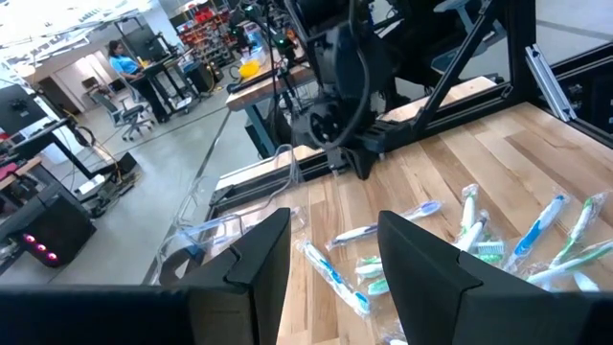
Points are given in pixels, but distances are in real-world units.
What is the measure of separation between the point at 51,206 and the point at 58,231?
252mm

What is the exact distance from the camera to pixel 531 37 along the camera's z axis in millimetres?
567

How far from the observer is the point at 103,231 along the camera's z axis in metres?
3.214

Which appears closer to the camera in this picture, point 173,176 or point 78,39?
point 173,176

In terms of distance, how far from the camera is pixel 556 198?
16.73 inches

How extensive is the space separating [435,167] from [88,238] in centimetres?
369.7

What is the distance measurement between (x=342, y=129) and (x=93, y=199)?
422.3 cm

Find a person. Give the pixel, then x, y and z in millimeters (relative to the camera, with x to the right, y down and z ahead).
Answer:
(122, 58), at (-3101, -1931, 5113)

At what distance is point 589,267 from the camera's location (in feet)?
1.114

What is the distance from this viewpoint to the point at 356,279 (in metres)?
0.460

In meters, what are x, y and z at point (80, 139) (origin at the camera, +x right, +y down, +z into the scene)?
(-3.158, -0.494, 4.262)

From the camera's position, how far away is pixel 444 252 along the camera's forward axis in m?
0.073

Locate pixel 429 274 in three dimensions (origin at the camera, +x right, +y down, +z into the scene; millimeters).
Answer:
(27, 23, 70)

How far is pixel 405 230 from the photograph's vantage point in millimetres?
87

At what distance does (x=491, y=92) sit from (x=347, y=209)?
0.417m

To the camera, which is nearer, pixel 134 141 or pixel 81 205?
pixel 81 205

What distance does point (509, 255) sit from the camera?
1.274ft

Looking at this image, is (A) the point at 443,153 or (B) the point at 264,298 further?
(A) the point at 443,153
